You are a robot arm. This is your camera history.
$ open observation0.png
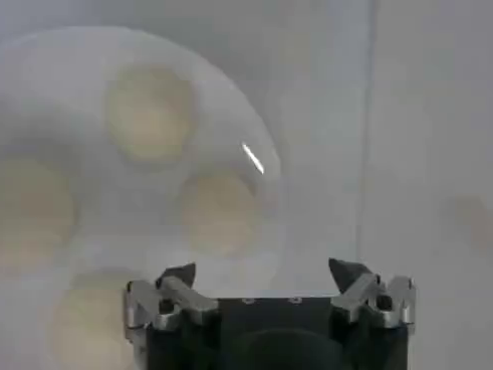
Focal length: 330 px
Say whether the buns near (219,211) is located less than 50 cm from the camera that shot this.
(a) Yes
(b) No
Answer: (a) Yes
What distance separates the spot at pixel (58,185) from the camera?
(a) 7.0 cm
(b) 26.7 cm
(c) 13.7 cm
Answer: (b) 26.7 cm
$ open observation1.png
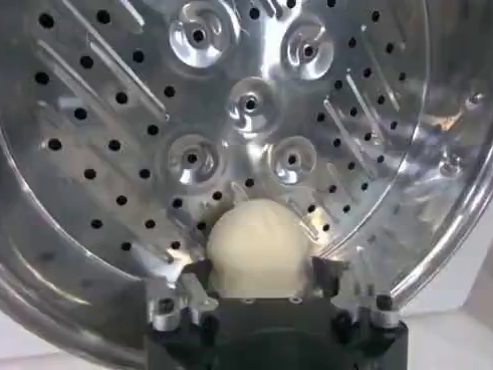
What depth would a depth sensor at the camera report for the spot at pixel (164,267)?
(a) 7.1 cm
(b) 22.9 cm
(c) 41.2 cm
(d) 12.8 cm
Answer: (b) 22.9 cm
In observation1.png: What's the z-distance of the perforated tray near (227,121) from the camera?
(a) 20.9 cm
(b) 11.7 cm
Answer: (a) 20.9 cm
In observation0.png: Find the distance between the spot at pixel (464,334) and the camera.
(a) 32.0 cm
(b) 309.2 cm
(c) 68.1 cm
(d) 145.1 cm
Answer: (a) 32.0 cm
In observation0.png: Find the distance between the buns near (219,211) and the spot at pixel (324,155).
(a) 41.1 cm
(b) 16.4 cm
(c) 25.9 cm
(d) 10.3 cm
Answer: (b) 16.4 cm
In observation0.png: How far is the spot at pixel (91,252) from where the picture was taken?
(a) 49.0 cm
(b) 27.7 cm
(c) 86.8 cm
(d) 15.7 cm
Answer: (b) 27.7 cm
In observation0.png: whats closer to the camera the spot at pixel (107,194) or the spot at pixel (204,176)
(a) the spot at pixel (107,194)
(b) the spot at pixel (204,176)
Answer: (a) the spot at pixel (107,194)
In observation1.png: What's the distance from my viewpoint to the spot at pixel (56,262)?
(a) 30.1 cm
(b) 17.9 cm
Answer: (b) 17.9 cm
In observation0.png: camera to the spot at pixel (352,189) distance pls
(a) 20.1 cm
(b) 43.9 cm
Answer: (b) 43.9 cm
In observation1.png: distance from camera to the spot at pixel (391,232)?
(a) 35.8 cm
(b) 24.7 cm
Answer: (b) 24.7 cm
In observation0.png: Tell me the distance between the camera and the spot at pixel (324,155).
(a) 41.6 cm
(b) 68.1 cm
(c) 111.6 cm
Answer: (a) 41.6 cm
